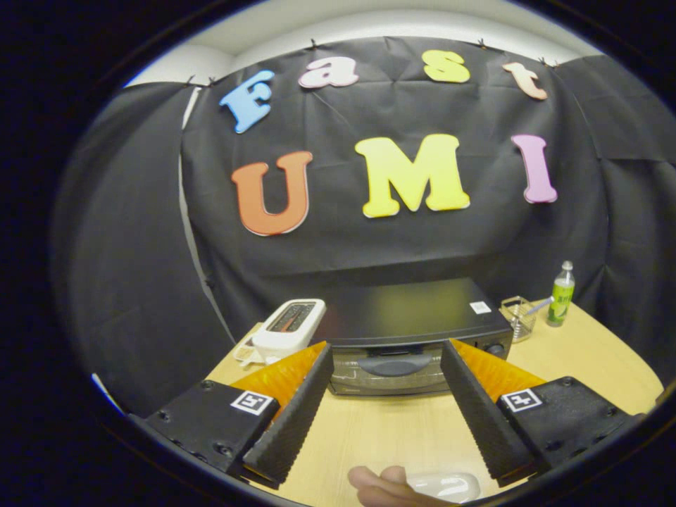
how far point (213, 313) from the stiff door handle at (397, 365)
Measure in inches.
The actual distance between point (213, 313) and the stiff door handle at (397, 365) is close to 31.6 in.

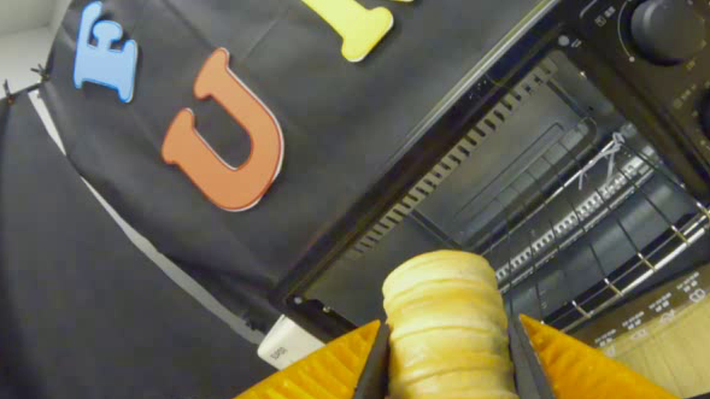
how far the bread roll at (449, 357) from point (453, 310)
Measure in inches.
The actual distance between the bread roll at (449, 357) and point (453, 310) is close to 0.9 in.

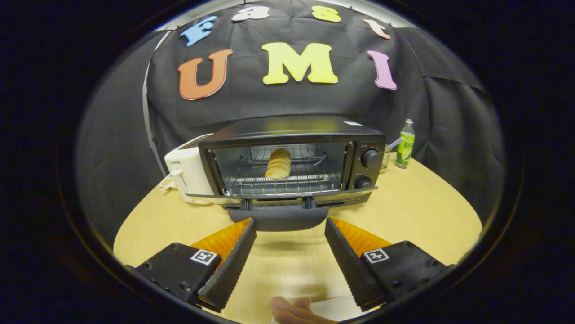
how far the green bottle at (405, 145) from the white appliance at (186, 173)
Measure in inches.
The actual distance between the green bottle at (405, 145) and the white appliance at (186, 173) is close to 23.6 in.

